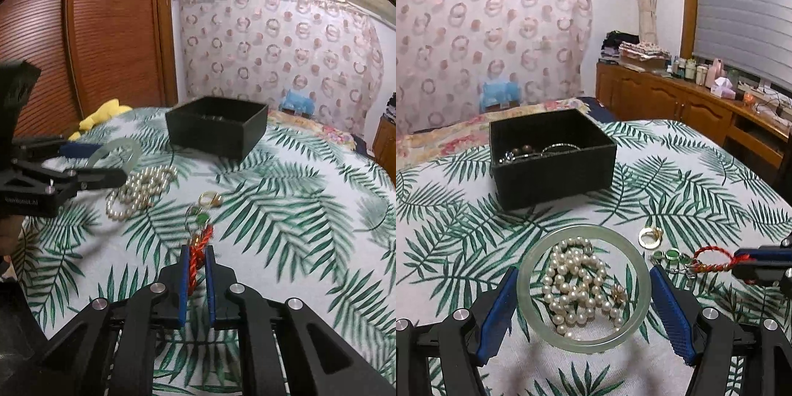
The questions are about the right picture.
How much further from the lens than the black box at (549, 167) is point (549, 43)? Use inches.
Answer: 57.8
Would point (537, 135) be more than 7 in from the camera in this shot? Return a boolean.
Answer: True
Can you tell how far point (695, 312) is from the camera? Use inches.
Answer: 2.9
